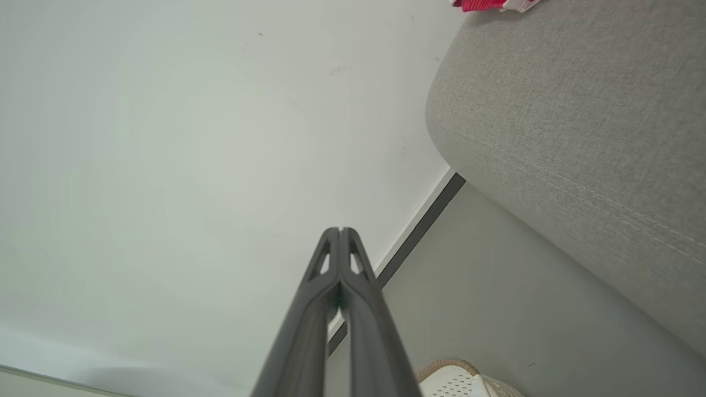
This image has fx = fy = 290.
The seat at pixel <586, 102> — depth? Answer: 7.5 inches or so.
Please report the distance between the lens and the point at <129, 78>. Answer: That's 21.8 inches.
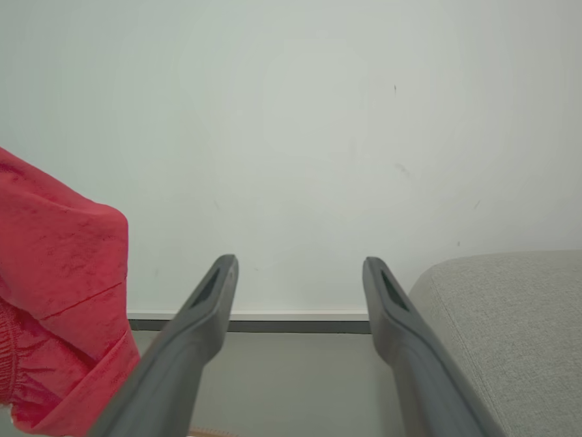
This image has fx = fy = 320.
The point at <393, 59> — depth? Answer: 24.1 inches or so.
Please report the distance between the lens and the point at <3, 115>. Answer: That's 30.3 inches.
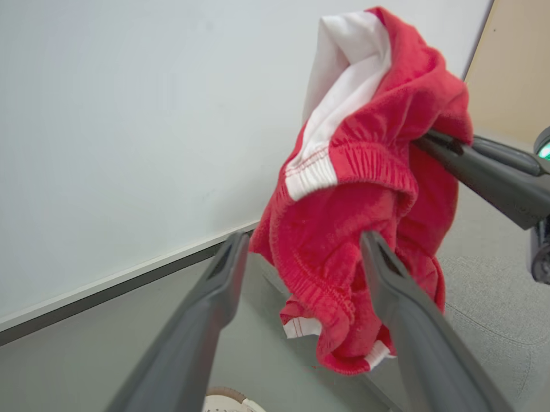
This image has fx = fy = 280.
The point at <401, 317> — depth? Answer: 2.7 inches or so.
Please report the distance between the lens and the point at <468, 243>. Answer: That's 17.2 inches.
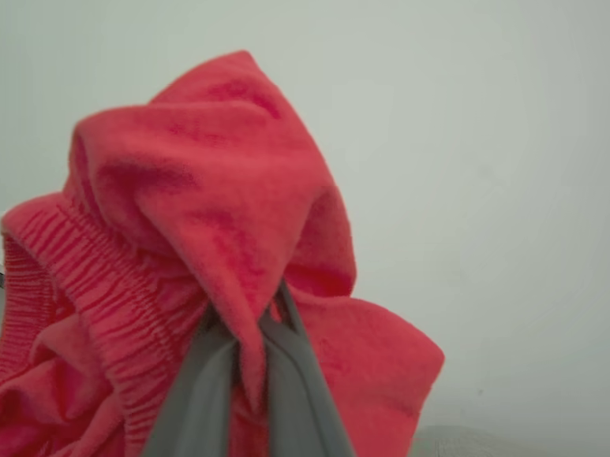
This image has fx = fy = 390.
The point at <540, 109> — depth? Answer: 22.2 inches or so.
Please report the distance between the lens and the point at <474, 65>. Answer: That's 22.4 inches.
